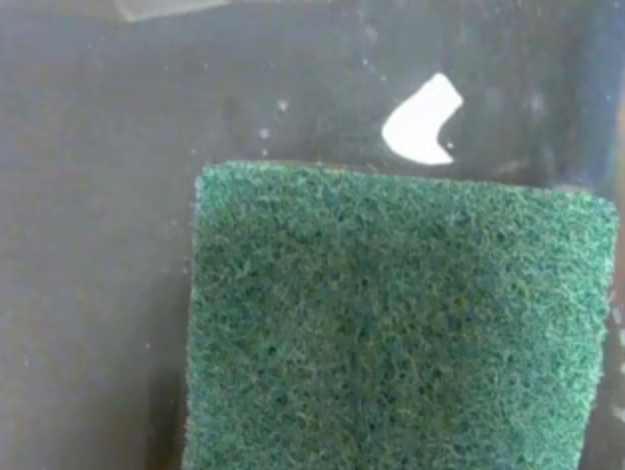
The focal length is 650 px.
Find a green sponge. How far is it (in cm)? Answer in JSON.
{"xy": [402, 293], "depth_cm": 8.4}
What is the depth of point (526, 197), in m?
0.08
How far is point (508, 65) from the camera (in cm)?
10.9
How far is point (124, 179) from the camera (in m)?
0.11
